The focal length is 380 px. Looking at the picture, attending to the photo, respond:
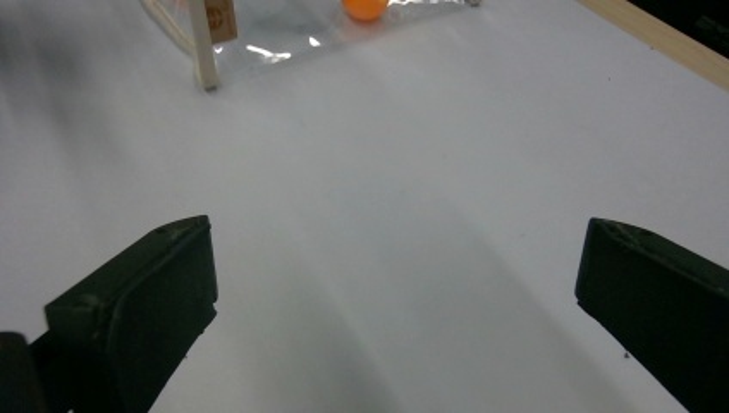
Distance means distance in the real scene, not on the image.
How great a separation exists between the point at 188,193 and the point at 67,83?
0.125m

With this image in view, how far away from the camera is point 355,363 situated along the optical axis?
6.50 inches

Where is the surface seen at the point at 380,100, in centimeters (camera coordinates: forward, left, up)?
(25.6, -1.2, 7.2)

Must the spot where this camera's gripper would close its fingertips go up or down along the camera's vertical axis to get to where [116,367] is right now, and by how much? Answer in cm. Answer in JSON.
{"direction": "down", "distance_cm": 1.7}

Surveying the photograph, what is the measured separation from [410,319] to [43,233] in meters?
0.186

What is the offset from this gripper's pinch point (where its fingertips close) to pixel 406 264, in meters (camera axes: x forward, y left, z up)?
(0.081, -0.013, -0.024)

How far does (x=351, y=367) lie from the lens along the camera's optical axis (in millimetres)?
164

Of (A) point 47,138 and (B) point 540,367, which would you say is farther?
(A) point 47,138

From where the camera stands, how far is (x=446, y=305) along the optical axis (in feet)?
0.600

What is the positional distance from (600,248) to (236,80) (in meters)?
0.242

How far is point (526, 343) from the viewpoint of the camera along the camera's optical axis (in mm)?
176

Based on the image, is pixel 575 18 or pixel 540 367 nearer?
pixel 540 367

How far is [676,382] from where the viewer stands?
0.221ft

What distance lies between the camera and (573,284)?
0.194 m

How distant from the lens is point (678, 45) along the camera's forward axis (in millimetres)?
361

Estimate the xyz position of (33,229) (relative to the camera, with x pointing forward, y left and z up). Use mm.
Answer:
(185, 165, -12)

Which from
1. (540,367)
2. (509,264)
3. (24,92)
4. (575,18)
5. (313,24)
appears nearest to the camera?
(540,367)

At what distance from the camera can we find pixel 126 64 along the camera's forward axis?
0.254 metres

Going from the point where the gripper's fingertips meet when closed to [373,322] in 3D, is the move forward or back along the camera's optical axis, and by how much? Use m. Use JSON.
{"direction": "forward", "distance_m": 0.063}

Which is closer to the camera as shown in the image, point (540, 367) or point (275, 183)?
point (540, 367)

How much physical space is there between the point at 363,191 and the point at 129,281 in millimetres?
161

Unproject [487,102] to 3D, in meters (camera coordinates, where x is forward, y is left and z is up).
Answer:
(0.264, -0.087, 0.073)

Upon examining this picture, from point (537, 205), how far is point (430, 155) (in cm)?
6.9

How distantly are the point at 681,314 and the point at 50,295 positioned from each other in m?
0.226

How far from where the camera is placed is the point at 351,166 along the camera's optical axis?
22.4 centimetres

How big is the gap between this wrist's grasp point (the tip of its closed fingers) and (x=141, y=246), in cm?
6.6

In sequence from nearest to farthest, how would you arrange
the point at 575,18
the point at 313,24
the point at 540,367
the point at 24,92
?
1. the point at 540,367
2. the point at 24,92
3. the point at 313,24
4. the point at 575,18
